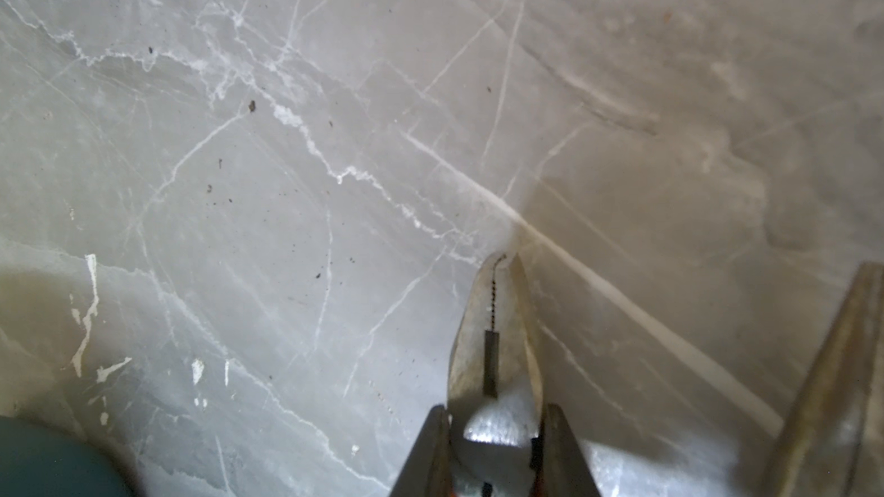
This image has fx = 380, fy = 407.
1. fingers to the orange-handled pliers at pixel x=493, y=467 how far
Right now, the orange-handled pliers at pixel x=493, y=467 is 14 mm from the gripper tips.
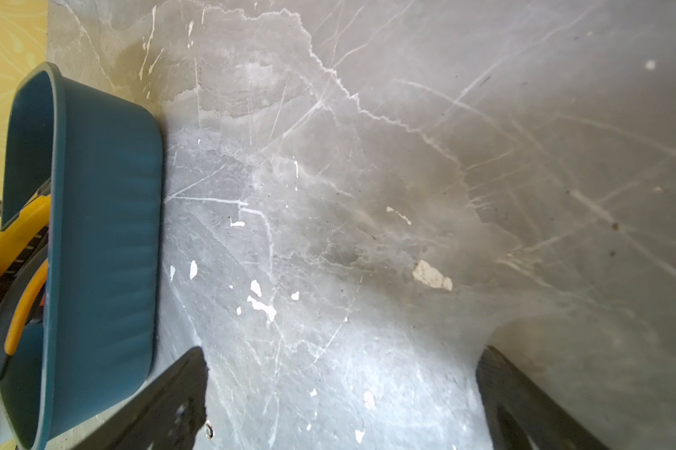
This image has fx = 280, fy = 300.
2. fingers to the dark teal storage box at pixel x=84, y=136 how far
Right now, the dark teal storage box at pixel x=84, y=136 is 208 mm from the gripper tips.
